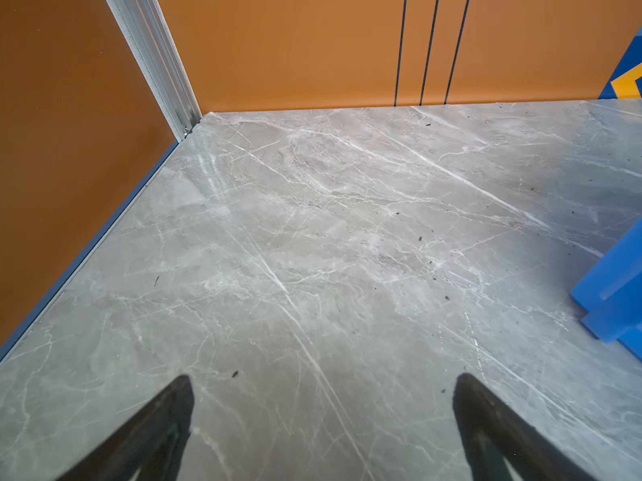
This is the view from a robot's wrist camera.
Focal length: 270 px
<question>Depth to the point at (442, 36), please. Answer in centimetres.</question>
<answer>34.3 centimetres from the camera.</answer>
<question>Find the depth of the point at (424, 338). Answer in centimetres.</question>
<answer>Looks like 16.9 centimetres.</answer>
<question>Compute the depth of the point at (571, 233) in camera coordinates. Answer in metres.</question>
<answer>Depth: 0.207 metres.</answer>
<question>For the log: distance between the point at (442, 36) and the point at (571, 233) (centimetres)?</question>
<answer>About 28.1 centimetres.</answer>
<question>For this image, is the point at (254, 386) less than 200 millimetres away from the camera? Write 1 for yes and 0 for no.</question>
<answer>1</answer>
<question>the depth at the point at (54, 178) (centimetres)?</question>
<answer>Close to 27.5 centimetres.</answer>
